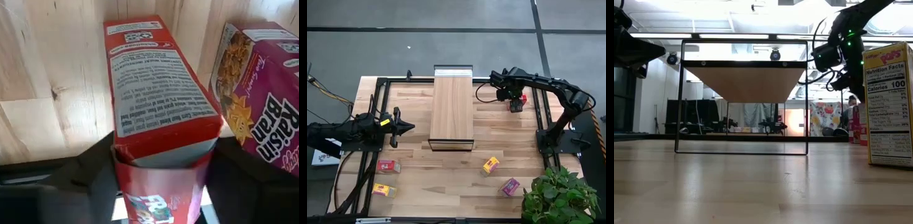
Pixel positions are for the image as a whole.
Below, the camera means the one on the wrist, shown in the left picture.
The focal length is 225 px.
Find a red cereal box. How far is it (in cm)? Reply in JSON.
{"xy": [157, 87], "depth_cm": 8.9}
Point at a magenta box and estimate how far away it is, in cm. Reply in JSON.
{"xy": [275, 121], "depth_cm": 13.7}
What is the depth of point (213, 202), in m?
0.09
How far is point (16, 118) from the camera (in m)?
0.20
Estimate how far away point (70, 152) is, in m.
0.25
